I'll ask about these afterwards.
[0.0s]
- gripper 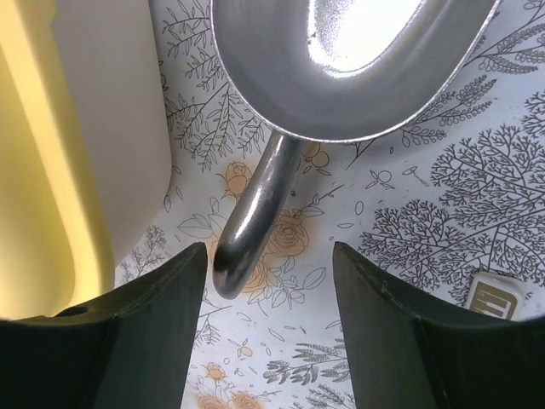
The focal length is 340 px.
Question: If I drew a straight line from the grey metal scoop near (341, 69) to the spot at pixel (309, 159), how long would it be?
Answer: 4.3 centimetres.

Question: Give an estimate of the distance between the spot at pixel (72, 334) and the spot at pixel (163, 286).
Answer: 4.4 centimetres.

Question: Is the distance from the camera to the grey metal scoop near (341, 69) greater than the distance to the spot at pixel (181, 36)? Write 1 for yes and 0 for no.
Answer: 0

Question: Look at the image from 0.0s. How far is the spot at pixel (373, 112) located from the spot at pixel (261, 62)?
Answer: 4.5 centimetres.

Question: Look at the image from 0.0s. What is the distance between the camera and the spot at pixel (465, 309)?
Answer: 7.9 centimetres.

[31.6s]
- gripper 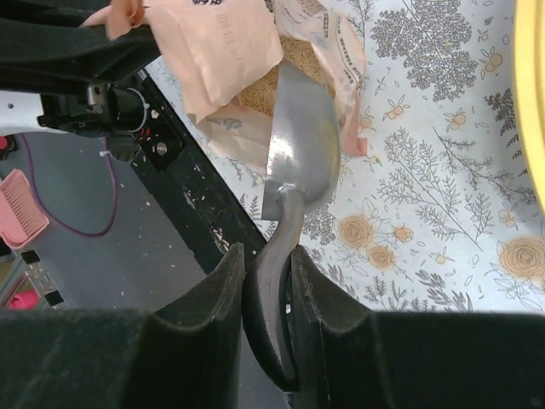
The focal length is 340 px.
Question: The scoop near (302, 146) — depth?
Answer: 16.6 centimetres.

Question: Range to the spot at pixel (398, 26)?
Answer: 34.8 centimetres.

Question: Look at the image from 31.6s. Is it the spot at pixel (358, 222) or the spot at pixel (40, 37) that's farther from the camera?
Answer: The spot at pixel (358, 222).

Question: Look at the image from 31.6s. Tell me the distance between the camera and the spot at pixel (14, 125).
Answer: 40.5 centimetres.

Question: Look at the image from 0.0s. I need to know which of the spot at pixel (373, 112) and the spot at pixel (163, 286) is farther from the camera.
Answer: The spot at pixel (373, 112).

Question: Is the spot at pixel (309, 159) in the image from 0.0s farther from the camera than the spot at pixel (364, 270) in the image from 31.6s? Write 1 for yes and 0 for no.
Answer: 0

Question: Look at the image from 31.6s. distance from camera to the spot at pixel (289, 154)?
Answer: 16.5 centimetres.

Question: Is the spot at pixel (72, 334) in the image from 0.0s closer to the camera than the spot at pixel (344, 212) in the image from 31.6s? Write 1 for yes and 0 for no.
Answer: 1

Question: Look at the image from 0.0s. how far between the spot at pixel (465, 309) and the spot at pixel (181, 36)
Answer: 16.0 centimetres.

